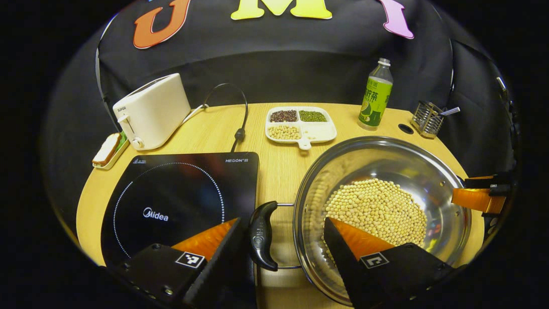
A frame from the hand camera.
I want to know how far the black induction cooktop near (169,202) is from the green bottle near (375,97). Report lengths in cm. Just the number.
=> 42.1
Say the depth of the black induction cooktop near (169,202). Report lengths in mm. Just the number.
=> 160
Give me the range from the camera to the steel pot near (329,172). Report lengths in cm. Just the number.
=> 18.6
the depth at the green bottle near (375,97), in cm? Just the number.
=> 27.4
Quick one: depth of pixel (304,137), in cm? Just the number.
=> 30.2
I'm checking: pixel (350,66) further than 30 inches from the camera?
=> No.
